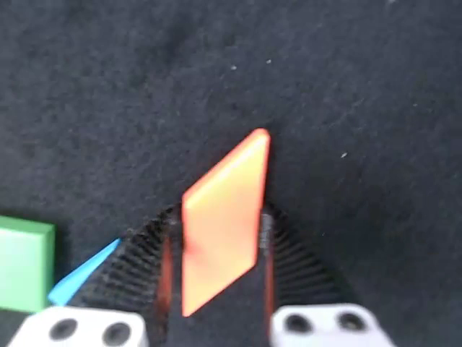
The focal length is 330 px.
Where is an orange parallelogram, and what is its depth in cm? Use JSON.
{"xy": [224, 202], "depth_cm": 11.4}
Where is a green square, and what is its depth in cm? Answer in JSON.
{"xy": [26, 240], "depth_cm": 11.7}
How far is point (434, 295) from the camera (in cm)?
14.0
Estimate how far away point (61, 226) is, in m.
0.125
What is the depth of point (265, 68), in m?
0.107
